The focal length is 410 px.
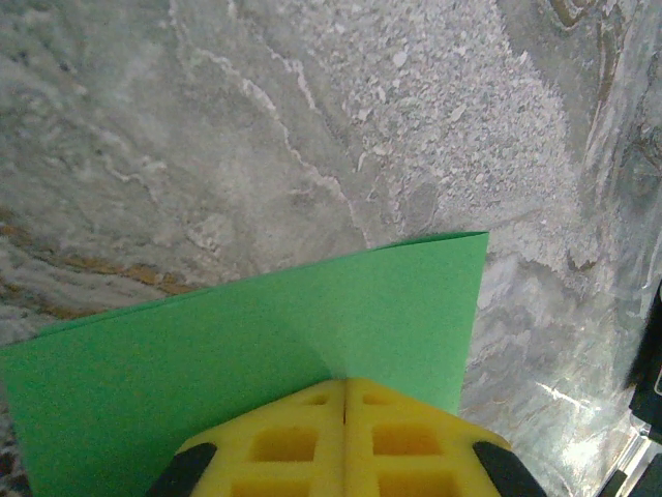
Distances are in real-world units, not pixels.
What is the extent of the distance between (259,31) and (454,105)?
0.051 metres

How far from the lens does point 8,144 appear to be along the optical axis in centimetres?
4.5

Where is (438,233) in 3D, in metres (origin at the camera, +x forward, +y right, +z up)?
(0.101, 0.025, 0.004)

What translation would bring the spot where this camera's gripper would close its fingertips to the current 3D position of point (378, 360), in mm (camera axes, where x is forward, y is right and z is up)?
(4, 9, 8)

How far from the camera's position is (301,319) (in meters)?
0.078

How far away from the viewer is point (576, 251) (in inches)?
6.61

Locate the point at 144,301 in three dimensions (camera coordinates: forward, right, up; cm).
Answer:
(5.9, -2.8, -0.8)

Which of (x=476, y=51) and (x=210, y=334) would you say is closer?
(x=210, y=334)

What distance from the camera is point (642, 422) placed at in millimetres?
308

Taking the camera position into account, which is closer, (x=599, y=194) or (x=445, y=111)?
(x=445, y=111)

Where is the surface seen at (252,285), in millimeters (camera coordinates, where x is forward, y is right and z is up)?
(69, -14, -6)

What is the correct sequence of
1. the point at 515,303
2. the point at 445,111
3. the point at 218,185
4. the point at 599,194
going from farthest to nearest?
the point at 599,194
the point at 515,303
the point at 445,111
the point at 218,185

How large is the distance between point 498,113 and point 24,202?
0.101 metres

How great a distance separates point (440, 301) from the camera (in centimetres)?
10.8

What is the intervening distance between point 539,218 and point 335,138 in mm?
95

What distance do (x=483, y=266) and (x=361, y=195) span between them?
55 mm

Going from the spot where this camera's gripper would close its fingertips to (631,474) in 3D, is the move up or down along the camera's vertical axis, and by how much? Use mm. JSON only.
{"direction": "down", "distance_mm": 232}

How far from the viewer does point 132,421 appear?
0.062 metres

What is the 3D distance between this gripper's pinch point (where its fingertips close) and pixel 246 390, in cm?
2.7

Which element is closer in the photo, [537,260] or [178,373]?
[178,373]

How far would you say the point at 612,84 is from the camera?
14.6cm

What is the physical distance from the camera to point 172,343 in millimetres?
63

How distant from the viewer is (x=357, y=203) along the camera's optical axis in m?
0.081

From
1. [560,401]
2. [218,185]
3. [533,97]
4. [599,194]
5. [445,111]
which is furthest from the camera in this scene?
[560,401]

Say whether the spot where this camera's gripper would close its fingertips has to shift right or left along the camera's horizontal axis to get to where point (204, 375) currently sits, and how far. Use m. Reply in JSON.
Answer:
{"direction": "left", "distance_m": 0.024}

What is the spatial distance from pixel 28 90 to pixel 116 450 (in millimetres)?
52

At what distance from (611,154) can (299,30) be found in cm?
15.6
